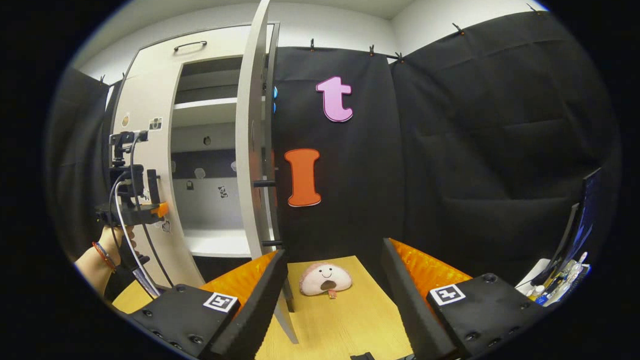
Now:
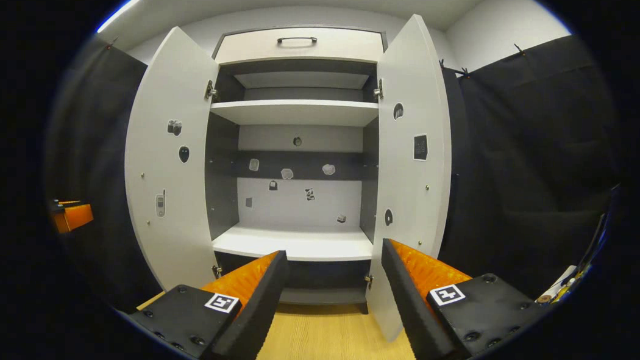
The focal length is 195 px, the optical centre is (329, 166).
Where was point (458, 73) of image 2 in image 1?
[390, 58]
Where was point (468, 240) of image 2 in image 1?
[410, 230]
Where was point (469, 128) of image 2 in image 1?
[400, 114]
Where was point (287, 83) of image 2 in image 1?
[194, 85]
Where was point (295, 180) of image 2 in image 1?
[208, 178]
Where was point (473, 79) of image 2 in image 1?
[407, 63]
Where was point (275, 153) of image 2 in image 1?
[188, 154]
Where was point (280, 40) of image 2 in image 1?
[176, 48]
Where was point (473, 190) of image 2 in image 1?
[409, 178]
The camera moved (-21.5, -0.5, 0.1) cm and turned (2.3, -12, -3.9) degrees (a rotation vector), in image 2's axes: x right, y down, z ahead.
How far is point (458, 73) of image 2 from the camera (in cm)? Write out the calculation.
Match in image 1: (390, 58)
Lens distortion: too large to triangulate
Depth by eye: about 100.6 cm
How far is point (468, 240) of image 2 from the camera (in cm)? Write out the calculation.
Match in image 1: (410, 230)
Lens distortion: too large to triangulate
Depth by eye: about 94.8 cm
